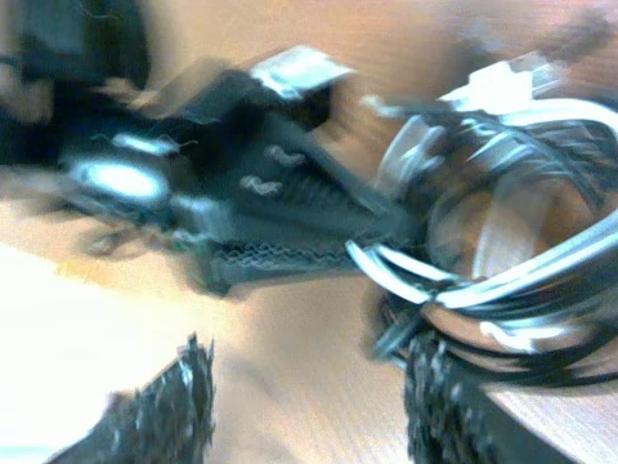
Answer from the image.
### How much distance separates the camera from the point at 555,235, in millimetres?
216 millimetres

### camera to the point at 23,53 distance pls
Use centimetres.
18.2 centimetres

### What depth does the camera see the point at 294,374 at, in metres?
0.322 metres

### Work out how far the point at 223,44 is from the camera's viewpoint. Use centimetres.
73.5 centimetres

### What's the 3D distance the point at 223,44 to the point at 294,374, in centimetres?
62.1 centimetres

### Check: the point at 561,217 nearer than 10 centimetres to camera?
no

